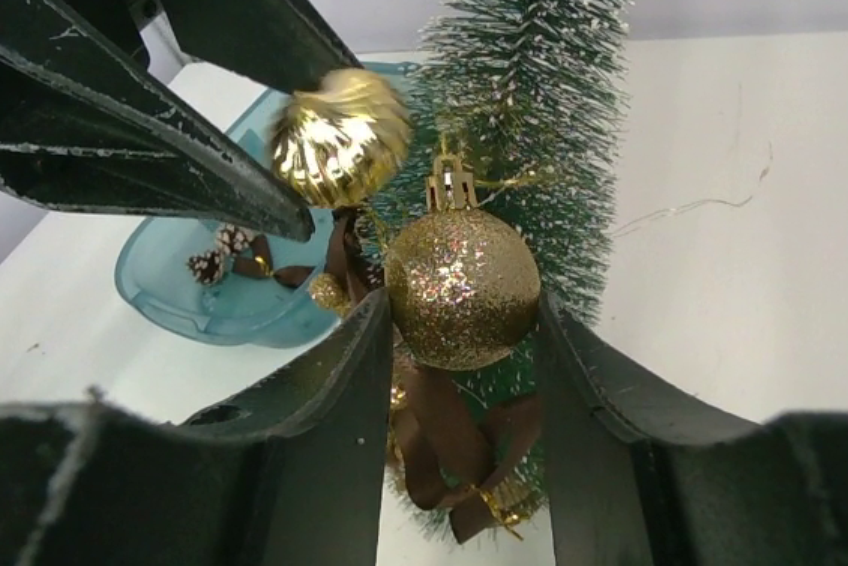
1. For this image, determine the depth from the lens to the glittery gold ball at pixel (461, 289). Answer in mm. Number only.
123
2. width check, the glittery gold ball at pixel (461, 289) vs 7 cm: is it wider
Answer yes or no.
no
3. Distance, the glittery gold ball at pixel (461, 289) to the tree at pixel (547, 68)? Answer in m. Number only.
0.09
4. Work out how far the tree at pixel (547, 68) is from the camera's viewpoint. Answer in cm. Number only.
18
